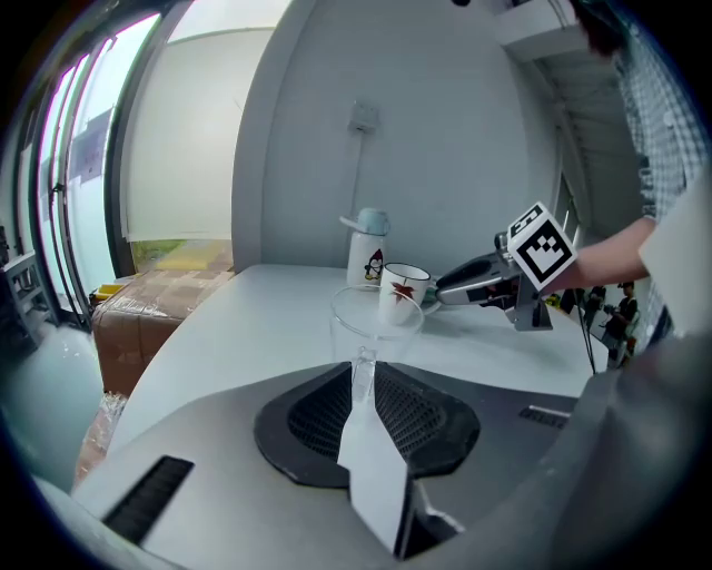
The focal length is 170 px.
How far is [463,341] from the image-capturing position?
10.27 inches

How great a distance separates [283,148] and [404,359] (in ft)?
1.984

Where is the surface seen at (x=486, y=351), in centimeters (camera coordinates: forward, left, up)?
(23.8, -22.2, -11.9)

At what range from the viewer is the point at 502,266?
181mm

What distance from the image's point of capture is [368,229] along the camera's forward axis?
1.107ft

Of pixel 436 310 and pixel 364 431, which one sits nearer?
pixel 364 431

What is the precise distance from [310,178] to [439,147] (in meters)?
0.517

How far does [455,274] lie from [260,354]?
30.9cm

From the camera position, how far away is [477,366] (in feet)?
0.675

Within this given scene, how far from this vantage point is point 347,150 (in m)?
0.452

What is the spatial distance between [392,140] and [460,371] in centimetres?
67.1

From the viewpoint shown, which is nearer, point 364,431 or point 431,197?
point 364,431

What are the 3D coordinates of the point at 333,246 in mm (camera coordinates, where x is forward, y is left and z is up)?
(569, 88, 126)

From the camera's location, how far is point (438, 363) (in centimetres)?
21.0

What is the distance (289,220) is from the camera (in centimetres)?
49.2

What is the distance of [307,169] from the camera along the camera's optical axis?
17.47 inches

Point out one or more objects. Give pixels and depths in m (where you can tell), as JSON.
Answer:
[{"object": "glass", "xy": [376, 322]}, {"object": "mug", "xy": [401, 290], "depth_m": 0.251}]

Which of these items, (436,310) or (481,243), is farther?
(481,243)
